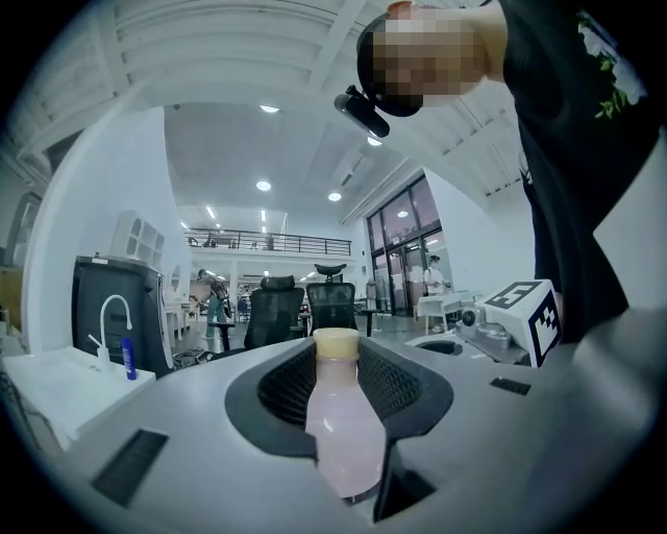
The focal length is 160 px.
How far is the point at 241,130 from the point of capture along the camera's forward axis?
3375mm

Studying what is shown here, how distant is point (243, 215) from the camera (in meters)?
6.796

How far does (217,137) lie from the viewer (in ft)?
10.940

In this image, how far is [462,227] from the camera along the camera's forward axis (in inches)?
126.06

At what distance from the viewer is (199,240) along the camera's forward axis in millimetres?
5237

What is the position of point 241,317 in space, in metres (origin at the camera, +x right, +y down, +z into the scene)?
(-3.522, 1.983, 5.231)

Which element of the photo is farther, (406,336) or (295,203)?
(295,203)

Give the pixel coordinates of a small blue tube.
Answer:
(126, 357)

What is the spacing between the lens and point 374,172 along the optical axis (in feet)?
17.358

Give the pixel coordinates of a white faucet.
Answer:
(104,354)

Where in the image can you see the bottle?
[343, 427]

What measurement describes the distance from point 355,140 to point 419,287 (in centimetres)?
503.1

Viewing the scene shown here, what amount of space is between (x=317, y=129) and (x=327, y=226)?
14.400ft

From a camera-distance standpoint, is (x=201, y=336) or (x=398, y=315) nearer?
(x=201, y=336)

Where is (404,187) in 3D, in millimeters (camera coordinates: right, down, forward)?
(2505, -2798, 5066)

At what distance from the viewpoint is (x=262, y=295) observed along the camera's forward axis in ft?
4.721

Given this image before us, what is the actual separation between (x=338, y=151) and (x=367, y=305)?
5900mm

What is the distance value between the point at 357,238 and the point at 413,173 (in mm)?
3675

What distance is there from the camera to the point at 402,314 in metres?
5.305

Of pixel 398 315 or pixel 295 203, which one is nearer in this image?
pixel 398 315
